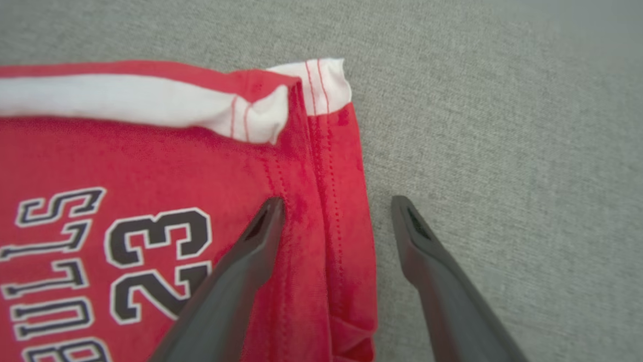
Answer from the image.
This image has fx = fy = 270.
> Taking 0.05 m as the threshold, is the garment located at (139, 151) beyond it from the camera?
Yes.
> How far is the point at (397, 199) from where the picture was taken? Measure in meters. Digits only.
0.102
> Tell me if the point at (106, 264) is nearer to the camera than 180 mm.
Yes.
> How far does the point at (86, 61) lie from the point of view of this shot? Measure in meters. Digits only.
0.106
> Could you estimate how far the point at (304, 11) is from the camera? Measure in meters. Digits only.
0.125
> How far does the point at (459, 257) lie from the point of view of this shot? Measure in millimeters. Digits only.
104
